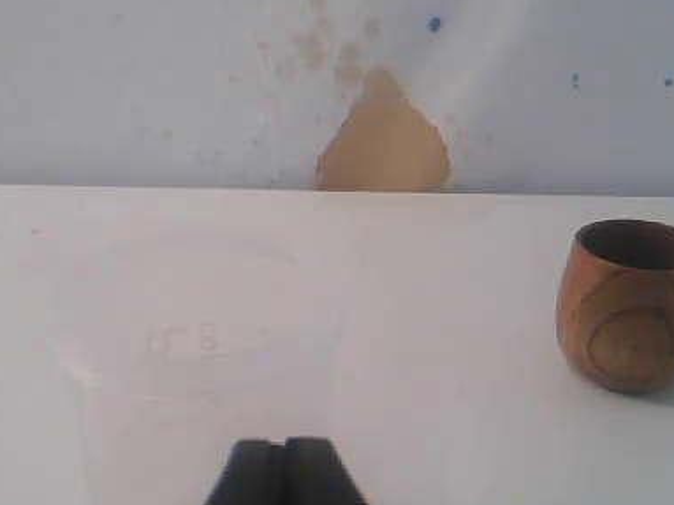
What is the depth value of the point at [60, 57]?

74.4 cm from the camera.

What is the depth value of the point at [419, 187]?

80.3 cm from the camera.

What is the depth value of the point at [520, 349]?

52.9 cm from the camera.

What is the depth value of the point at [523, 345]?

53.1 cm from the camera.

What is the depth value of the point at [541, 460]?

43.4 cm from the camera.

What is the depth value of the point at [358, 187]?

80.3 cm from the camera.

